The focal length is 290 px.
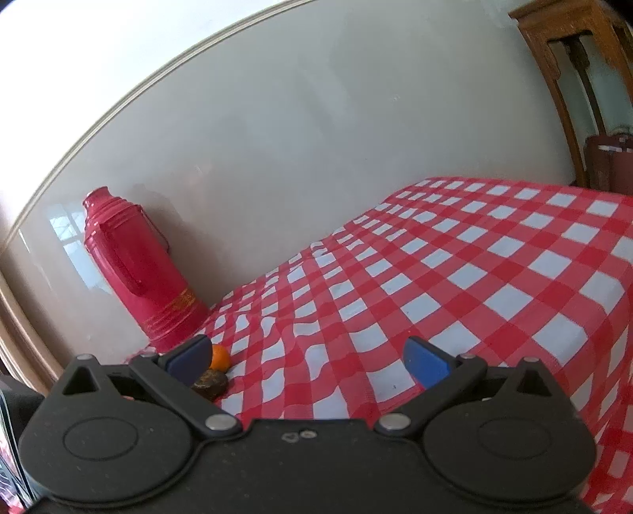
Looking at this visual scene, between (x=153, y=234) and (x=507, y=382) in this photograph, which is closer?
(x=507, y=382)

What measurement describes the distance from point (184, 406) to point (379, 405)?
0.15 metres

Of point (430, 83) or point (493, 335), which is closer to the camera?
point (493, 335)

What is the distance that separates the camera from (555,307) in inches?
5.94

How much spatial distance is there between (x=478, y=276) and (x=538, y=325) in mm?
92

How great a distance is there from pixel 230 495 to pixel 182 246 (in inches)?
25.78

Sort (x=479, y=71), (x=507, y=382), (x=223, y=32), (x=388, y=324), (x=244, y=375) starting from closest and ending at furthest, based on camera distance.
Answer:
1. (x=507, y=382)
2. (x=388, y=324)
3. (x=244, y=375)
4. (x=223, y=32)
5. (x=479, y=71)

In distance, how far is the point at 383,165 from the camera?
24.14 inches

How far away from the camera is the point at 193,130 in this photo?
55.8 cm

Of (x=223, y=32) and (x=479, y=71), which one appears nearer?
(x=223, y=32)

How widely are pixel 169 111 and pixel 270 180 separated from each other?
289 mm

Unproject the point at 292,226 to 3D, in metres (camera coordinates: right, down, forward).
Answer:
(-0.035, -0.090, 0.635)

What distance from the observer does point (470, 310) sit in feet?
0.69

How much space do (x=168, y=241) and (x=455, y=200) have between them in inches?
23.18

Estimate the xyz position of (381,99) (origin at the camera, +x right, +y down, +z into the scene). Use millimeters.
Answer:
(163, -379, 570)

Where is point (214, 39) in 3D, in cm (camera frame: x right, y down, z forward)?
(-21.6, -52.3, 49.8)

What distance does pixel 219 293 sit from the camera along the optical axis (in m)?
0.66

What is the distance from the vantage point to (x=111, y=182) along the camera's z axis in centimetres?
56.7

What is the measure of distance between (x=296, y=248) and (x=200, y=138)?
32.4cm

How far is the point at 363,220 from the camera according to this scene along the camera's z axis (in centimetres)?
58.7

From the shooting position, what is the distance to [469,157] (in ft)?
2.03

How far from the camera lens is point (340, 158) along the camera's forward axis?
603 millimetres

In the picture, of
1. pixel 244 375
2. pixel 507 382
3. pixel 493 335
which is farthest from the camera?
pixel 244 375
